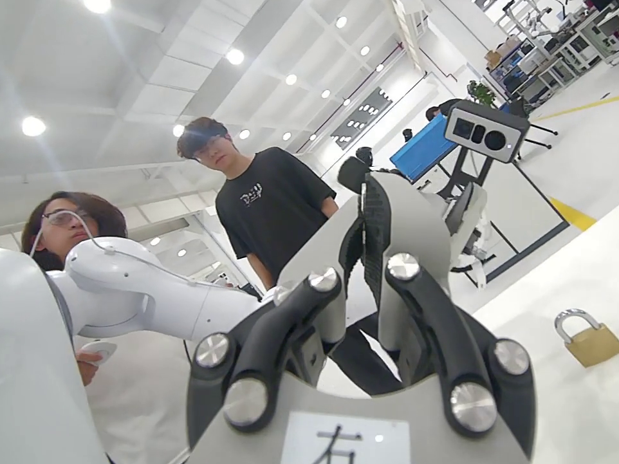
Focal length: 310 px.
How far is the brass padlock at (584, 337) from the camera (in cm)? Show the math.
Real size ~ 4.2 cm
Edges: (570, 352), (600, 322)
Size in the image = sqrt((600 - 570)**2 + (352 - 322)**2) = 42 px
Depth = focal length * real size / size in the image = 310 * 4.2 / 42 = 31.0 cm
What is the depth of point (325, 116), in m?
7.187
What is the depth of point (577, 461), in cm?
23.6
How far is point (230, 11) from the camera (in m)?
3.546
